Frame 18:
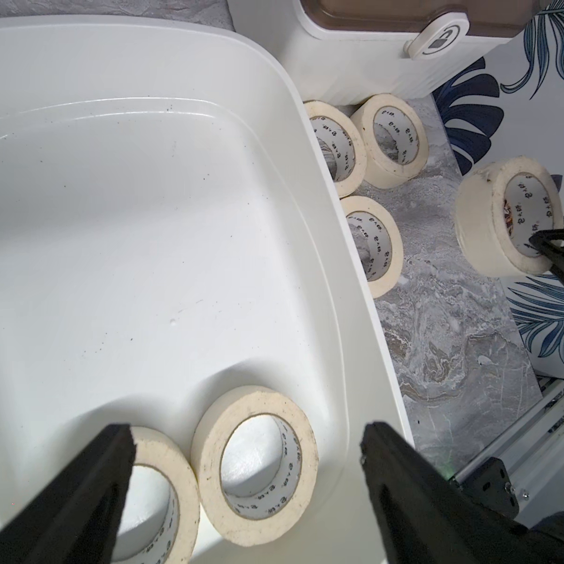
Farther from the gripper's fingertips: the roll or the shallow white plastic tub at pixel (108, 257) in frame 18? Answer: roll
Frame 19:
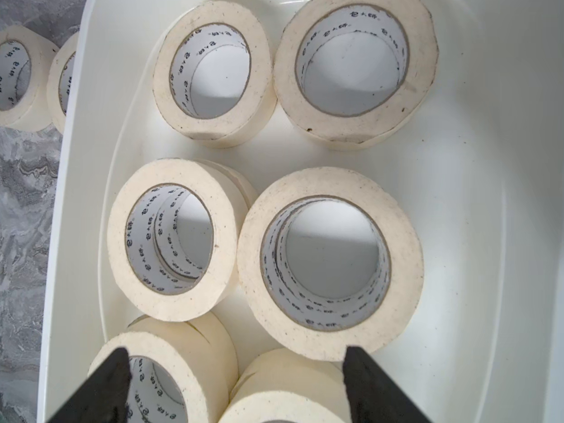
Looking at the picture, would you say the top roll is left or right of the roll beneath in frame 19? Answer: left
